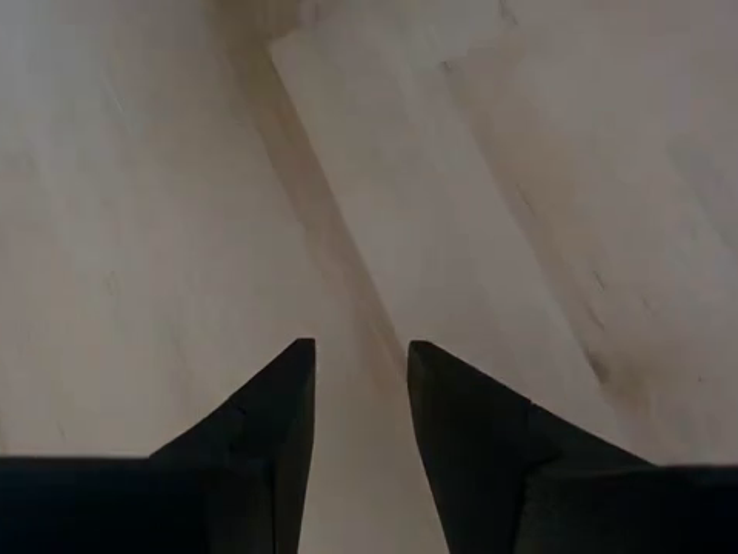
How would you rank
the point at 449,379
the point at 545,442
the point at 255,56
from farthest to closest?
the point at 255,56 → the point at 449,379 → the point at 545,442

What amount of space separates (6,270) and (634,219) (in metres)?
0.206

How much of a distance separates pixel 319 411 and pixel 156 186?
9.3 cm

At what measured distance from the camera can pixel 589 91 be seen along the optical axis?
15.7 centimetres

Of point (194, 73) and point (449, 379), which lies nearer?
point (449, 379)

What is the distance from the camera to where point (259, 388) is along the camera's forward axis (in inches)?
3.08

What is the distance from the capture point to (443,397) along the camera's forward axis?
8.5 cm

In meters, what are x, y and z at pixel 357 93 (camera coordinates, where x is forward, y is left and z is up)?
(0.163, 0.004, 0.060)

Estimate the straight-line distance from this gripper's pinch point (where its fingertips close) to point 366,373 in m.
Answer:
0.041

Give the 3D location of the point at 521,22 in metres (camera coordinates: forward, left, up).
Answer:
(0.162, -0.048, 0.080)

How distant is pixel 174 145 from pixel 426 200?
8.8 centimetres

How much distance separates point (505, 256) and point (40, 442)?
16.1 cm

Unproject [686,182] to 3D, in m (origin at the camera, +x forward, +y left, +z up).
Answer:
(0.150, -0.090, 0.027)

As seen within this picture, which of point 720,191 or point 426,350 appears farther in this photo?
point 720,191

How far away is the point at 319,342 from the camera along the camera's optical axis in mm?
152

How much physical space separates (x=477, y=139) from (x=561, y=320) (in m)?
0.060

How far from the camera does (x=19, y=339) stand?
0.161 meters

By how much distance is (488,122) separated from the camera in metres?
0.158

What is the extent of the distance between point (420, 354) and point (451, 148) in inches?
3.20

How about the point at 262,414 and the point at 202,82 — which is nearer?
the point at 262,414

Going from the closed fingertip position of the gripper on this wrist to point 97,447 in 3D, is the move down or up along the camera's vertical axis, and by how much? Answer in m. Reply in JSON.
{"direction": "down", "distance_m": 0.035}

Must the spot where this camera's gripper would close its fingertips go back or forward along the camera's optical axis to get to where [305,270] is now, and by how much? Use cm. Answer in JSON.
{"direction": "forward", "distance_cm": 4.6}

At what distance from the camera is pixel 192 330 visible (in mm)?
156

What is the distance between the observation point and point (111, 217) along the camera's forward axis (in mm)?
165

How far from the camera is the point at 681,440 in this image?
14.0 centimetres

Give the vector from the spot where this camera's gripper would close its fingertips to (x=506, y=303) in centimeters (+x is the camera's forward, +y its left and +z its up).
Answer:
(3.9, -4.0, 1.2)

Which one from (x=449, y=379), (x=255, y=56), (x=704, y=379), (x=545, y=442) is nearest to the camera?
(x=545, y=442)
